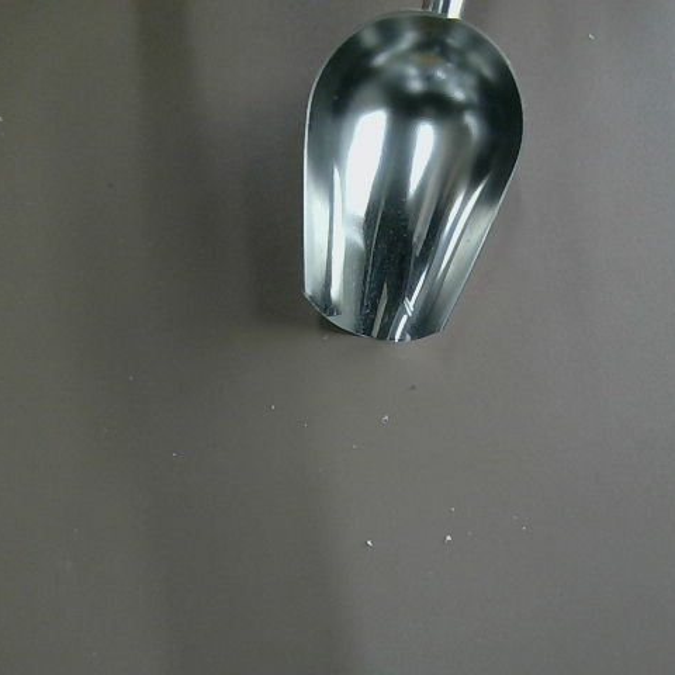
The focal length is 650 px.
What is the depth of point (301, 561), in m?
0.327
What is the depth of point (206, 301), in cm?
32.8
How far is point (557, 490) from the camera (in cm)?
32.9
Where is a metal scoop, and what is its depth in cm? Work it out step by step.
Pixel: (408, 184)
Opposite edges: (303, 171), (512, 171)
Span in pixels = 512 - 303 = 209 px
Actual span: about 9.6 cm
Depth = focal length * actual span / span in pixels = 650 * 9.6 / 209 = 29.9 cm
